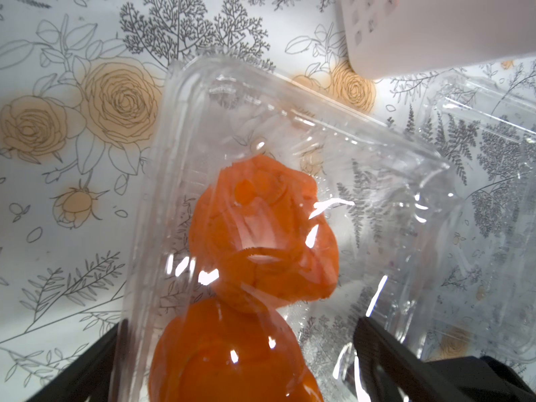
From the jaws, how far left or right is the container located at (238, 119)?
0.3 centimeters to the left, roughly.

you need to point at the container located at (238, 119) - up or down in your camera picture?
Up from the camera's view.

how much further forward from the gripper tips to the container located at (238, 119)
Approx. 7.8 centimeters.

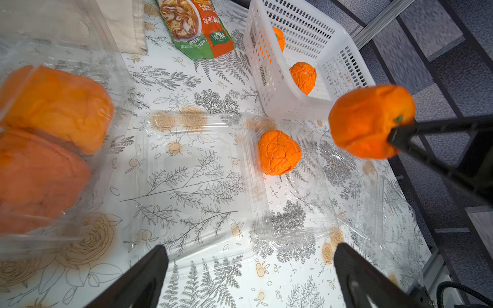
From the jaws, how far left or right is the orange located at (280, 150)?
4.5 centimeters to the right, roughly.

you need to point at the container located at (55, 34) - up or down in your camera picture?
Up from the camera's view.

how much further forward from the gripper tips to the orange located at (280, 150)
Approx. 16.5 centimeters.

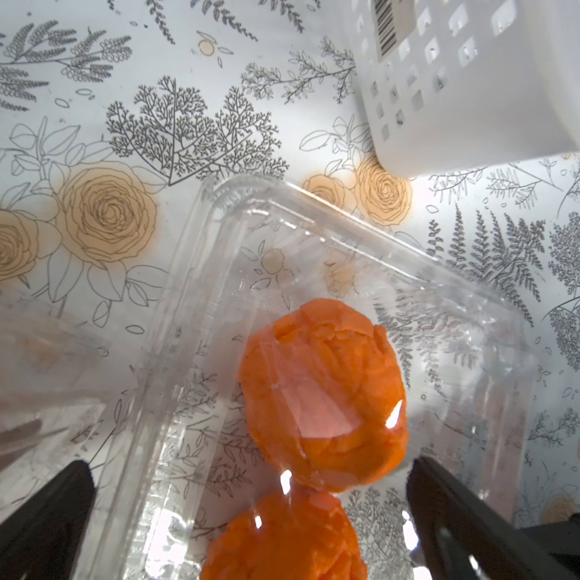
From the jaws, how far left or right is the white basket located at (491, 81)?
7.5 centimeters to the right, roughly.

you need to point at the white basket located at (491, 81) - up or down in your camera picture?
Up from the camera's view.

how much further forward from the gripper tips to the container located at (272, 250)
Approx. 8.9 centimeters.

